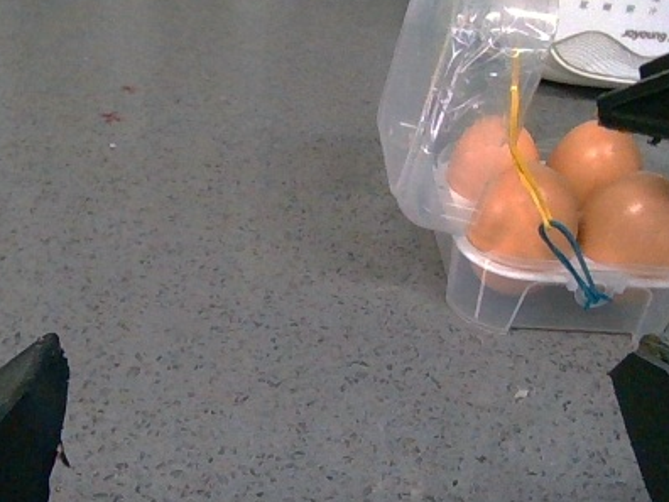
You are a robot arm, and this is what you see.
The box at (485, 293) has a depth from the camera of 271 mm.
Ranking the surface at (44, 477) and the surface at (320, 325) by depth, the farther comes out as the surface at (320, 325).
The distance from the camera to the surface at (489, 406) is 246 mm.
